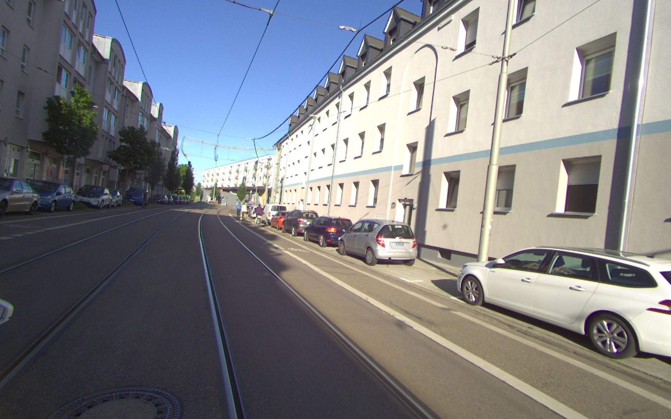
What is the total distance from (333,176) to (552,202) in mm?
17306

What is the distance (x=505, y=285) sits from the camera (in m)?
6.77

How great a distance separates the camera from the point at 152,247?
375 inches

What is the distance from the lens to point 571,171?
32.2 ft

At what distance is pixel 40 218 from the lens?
578 inches

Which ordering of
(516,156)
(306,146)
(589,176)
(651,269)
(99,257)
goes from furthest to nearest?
1. (306,146)
2. (516,156)
3. (589,176)
4. (99,257)
5. (651,269)

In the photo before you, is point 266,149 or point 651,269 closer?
point 651,269

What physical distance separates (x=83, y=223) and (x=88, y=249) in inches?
283

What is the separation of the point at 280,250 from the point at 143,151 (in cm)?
3095

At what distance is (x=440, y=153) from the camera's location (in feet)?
48.1

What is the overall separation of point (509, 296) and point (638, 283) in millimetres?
2061

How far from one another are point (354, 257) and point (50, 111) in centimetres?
2174

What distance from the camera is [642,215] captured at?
7.87m

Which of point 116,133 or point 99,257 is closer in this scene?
point 99,257

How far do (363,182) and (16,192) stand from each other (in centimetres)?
1610

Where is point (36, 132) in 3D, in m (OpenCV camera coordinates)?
(-19.28, -5.36, 22.16)

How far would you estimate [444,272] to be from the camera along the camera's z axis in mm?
11772

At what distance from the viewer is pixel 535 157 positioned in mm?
10510

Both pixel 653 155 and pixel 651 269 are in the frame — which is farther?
pixel 653 155

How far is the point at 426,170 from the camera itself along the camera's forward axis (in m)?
15.4

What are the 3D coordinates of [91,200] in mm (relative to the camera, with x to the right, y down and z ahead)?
(-17521, -1282, 24645)

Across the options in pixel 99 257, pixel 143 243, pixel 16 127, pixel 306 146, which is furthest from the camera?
pixel 306 146

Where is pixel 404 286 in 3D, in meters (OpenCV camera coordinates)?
(1.80, 1.74, 9.26)
